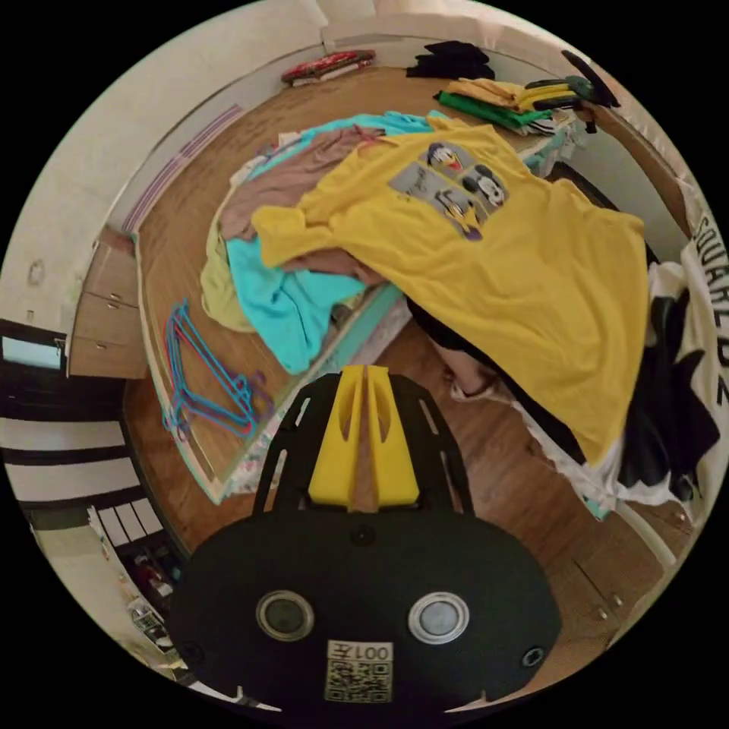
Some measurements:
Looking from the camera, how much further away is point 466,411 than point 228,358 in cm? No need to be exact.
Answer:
44 cm
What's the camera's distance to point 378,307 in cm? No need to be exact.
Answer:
32 cm
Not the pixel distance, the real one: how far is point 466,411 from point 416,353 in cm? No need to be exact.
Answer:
33 cm
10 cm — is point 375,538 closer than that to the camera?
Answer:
yep
